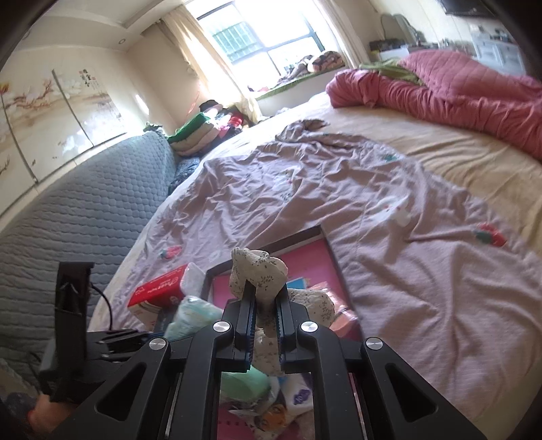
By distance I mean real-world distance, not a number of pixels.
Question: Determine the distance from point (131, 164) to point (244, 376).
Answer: My estimate is 1506 mm.

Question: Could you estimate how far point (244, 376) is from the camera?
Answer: 154 mm.

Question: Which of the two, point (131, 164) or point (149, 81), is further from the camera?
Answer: It's point (149, 81).

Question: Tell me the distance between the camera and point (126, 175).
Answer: Approximately 1105 mm.

